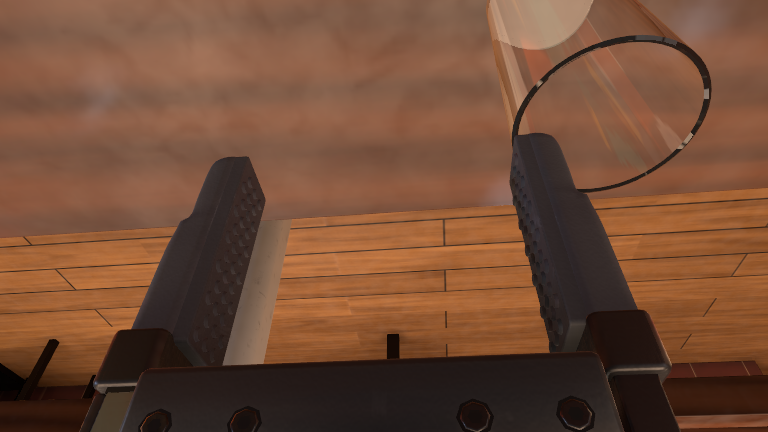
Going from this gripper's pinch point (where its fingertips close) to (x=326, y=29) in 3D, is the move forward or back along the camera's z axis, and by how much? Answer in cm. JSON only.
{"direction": "forward", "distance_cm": 10.4}

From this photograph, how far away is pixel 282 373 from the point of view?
0.070 meters

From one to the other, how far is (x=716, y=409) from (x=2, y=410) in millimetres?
1161

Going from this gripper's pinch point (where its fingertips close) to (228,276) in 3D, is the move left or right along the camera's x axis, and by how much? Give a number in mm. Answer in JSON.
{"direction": "left", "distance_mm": 34}

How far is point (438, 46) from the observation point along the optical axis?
240 mm

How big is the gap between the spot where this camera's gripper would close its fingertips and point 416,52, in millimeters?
134

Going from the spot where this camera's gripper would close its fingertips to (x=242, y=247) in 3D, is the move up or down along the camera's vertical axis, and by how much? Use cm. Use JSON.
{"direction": "down", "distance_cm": 2.1}

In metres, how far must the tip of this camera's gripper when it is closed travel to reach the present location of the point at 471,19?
0.136

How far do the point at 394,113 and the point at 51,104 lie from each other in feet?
0.632

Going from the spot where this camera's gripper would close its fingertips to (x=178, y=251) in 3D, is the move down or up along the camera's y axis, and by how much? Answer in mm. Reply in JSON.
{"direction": "down", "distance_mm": 21}

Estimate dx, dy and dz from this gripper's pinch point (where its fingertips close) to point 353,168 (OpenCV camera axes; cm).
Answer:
(-1.9, -1.7, 16.9)

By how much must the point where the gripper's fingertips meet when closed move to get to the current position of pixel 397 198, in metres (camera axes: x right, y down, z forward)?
(0.010, 0.001, 0.187)

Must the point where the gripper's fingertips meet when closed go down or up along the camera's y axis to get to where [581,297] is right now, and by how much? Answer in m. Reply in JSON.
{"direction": "down", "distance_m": 0.028}

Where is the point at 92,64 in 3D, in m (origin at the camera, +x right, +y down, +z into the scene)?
(-0.152, -0.079, 0.249)

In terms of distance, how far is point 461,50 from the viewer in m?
0.241

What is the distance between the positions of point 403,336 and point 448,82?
1834mm

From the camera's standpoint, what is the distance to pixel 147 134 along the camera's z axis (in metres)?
0.281

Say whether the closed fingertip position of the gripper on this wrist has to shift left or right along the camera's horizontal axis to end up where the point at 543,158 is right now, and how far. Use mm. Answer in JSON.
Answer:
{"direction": "right", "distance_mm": 38}

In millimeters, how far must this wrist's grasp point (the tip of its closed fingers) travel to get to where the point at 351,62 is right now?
135

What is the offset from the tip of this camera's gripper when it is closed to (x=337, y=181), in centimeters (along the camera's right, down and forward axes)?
(-2.9, -0.9, 17.7)
